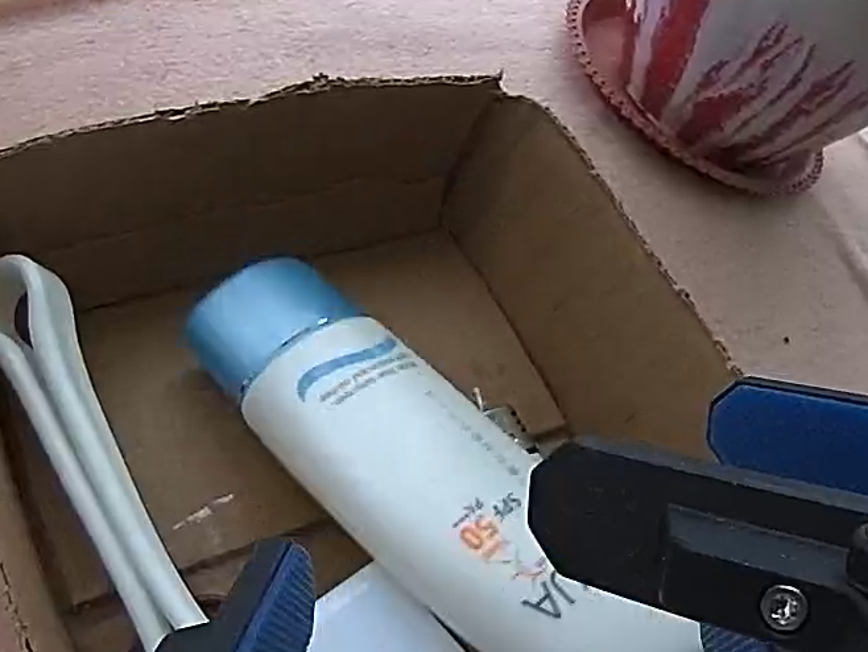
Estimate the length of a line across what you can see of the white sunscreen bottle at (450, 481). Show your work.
Real size ≈ 4.2 cm
Endpoints: (378, 564), (499, 427)
Size in pixels = √((499 − 378)² + (564 − 427)²) = 183 px
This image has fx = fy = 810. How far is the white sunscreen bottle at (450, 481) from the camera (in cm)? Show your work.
Depth = focal length × real size ÷ size in pixels = 810 × 4.2 ÷ 183 = 18.6 cm
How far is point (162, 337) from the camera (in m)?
0.210
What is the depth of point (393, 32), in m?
0.330
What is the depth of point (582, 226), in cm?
23.1
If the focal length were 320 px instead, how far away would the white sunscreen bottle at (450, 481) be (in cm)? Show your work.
Depth = focal length × real size ÷ size in pixels = 320 × 4.2 ÷ 183 = 7.3 cm
